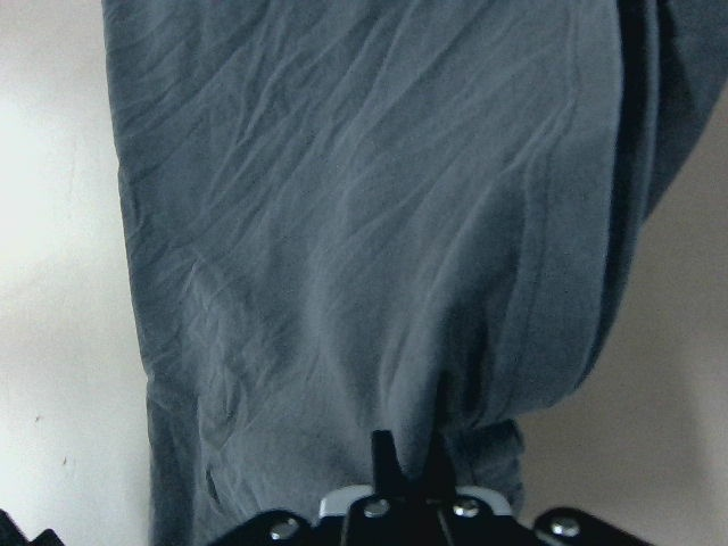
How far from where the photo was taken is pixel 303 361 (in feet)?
0.776

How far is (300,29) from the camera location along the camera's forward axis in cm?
25.6

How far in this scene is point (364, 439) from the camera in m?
0.188

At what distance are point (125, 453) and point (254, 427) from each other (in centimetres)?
16.2

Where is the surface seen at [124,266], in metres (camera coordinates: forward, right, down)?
(0.384, -0.176, -0.003)

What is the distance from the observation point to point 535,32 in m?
0.180

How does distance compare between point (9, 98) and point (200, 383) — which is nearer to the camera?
point (200, 383)

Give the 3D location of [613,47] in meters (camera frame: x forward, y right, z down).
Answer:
(0.154, 0.073, -0.066)

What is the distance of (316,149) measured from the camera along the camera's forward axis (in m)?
0.250

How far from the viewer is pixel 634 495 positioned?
204 millimetres

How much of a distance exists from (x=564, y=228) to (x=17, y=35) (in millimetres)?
637

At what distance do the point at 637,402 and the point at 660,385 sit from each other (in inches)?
0.42

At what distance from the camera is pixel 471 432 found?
0.153 m

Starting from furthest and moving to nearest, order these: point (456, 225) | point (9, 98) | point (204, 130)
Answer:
point (9, 98) → point (204, 130) → point (456, 225)

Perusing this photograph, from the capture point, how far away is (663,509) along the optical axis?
199mm

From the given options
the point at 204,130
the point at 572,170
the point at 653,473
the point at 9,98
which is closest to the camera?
the point at 572,170

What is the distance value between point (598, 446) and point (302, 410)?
122mm

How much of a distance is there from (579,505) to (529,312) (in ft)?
0.369

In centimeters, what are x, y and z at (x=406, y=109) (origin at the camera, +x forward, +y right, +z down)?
(21.3, 1.7, -6.5)

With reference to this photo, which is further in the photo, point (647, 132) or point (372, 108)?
point (372, 108)

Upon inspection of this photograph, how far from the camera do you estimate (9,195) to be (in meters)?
0.509

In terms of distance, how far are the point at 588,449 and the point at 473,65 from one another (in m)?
0.158

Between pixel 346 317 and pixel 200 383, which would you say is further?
pixel 200 383
